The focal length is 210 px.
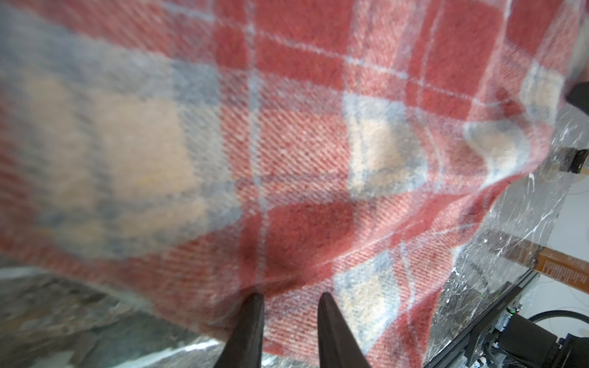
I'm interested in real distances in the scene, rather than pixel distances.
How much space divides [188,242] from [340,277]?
0.277 ft

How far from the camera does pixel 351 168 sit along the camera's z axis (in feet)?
0.298

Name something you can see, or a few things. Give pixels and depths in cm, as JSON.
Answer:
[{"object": "woolly cloth", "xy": [285, 142], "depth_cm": 7.6}]

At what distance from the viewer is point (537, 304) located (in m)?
0.548

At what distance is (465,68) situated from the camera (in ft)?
0.358

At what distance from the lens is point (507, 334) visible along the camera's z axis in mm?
353

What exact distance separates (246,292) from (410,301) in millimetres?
137

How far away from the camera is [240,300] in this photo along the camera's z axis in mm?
89

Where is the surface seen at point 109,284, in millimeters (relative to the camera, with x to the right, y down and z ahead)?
(-58, 30, 66)

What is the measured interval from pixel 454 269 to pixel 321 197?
0.223 meters

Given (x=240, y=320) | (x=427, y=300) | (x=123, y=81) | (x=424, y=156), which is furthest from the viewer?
(x=427, y=300)

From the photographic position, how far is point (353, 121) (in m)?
0.085

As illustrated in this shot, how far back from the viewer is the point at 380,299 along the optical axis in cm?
14.5

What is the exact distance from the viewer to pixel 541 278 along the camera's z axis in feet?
1.651

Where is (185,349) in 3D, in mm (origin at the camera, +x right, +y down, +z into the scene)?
(-46, 66, 89)

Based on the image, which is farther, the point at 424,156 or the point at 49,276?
the point at 424,156

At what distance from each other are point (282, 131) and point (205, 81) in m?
0.027

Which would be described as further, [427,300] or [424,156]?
[427,300]
